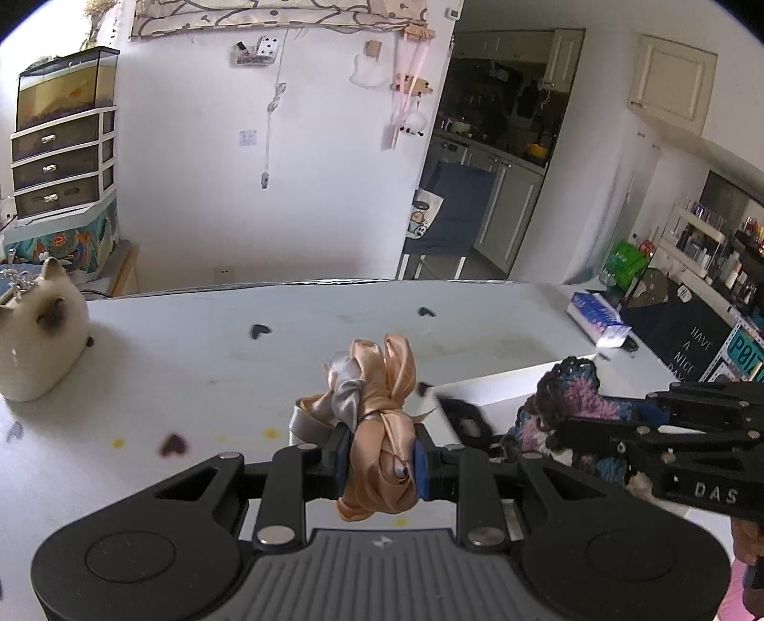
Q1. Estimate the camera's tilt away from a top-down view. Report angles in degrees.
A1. 57

